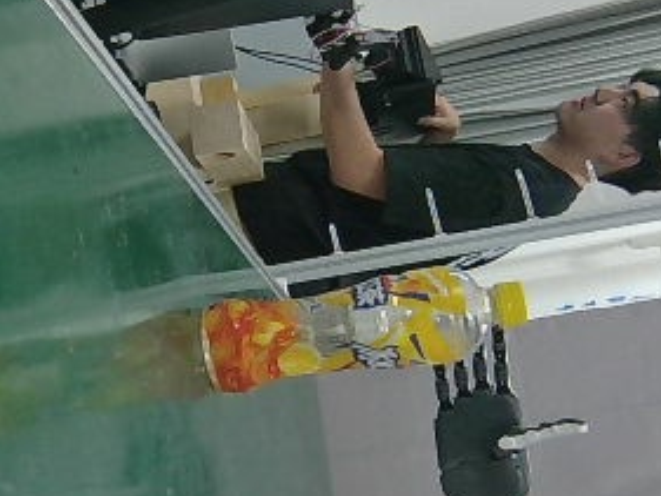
If I'm looking through this camera, how far away is the surface at <27, 179>? Reply in plain English.

It's about 40cm away.

Judging by depth only, is the surface at <582, 334> nearer to the viewer than the surface at <224, 381>? (Y/N)

N

is the surface at <255, 177> nearer to camera compared to the surface at <422, 419>
(Y/N)

N

How far back from the lens is the surface at <384, 396>? Reply in plain English.

Somewhere near 178cm.

I'm wondering how far the surface at <384, 396> is from the surface at <224, 381>. Reply in plain English.

It comes to 101cm.

